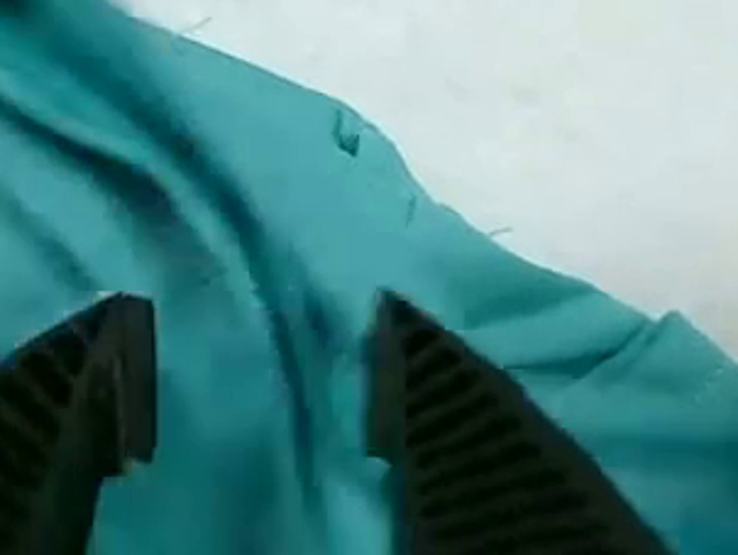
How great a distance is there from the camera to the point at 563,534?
0.098 meters

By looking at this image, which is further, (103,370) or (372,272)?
(372,272)

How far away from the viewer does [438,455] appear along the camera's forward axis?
0.351 feet

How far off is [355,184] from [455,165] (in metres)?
0.025

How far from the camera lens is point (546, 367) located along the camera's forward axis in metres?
0.197

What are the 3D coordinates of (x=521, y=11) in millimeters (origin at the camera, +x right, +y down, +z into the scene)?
(27, -47, 199)

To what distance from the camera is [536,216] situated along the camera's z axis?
8.16 inches

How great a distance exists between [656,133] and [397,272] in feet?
0.177

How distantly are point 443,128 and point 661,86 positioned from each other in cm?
3.8

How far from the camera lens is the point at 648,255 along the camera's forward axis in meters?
0.208

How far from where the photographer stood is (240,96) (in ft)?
0.604

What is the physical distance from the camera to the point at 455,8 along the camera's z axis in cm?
19.9

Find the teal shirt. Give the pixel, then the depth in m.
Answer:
(40, 174), 0.187 m

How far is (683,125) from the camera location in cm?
20.3

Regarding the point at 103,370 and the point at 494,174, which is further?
the point at 494,174

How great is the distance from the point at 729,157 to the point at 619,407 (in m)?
0.048

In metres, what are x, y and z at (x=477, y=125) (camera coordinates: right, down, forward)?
(0.020, -0.028, 0.204)
